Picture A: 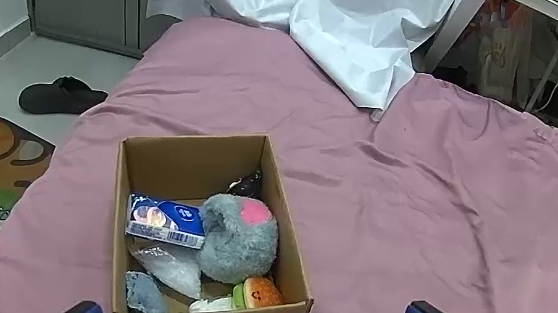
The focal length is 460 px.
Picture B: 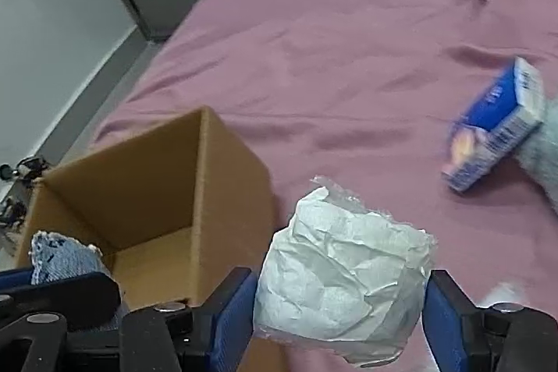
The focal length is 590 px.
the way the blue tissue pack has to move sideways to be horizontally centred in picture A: right.
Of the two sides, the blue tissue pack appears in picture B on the right.
